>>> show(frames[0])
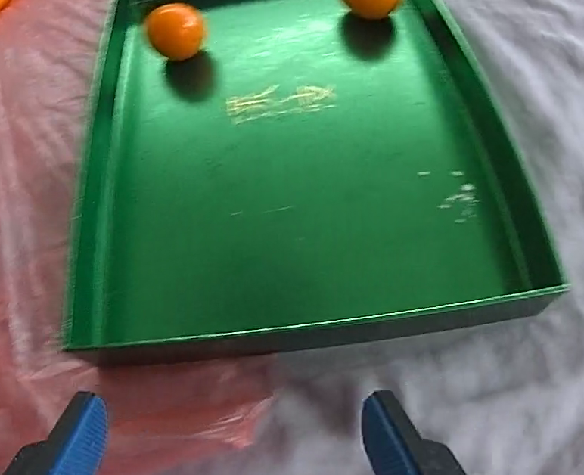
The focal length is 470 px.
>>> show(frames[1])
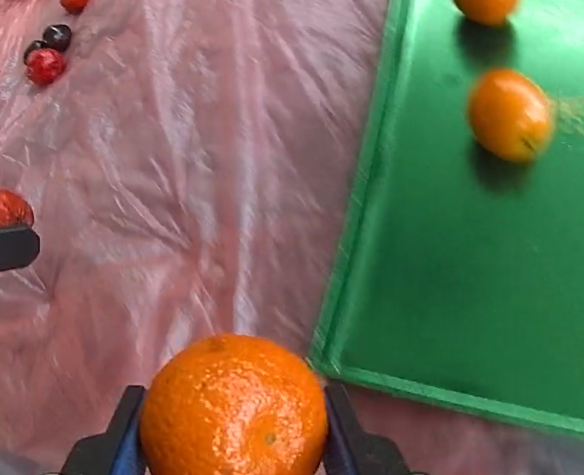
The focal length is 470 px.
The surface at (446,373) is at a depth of 17 centimeters.
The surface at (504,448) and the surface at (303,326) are 10 centimeters apart.
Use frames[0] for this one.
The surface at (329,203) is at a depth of 24 centimeters.
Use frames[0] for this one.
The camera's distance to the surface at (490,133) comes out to 23 centimeters.
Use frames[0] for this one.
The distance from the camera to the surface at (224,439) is 16 centimeters.
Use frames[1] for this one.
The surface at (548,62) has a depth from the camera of 21 centimeters.
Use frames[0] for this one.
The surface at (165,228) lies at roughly 24 centimeters from the camera.
